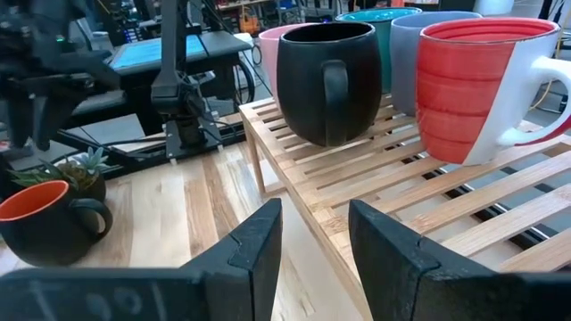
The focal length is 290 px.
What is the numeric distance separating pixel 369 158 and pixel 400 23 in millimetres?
164

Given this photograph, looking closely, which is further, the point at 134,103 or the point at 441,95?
the point at 134,103

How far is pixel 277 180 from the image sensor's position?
557mm

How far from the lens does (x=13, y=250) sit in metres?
0.398

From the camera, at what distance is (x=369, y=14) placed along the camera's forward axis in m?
0.415

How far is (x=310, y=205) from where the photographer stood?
234mm

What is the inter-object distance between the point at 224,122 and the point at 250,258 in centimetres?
78.0

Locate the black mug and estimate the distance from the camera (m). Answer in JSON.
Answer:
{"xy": [326, 81], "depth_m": 0.241}

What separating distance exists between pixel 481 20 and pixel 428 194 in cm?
16.3

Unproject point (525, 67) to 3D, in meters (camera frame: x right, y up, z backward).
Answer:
(0.156, 0.063, -0.189)

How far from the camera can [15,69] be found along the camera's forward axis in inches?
13.18

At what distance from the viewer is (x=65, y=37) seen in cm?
36.4

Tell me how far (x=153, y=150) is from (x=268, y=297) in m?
0.703

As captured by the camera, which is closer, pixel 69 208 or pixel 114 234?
pixel 69 208

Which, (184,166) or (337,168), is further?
(184,166)

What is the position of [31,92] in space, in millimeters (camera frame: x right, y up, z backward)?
(-305, 84, -342)

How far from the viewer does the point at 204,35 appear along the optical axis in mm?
1390

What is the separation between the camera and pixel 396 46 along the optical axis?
0.313 meters
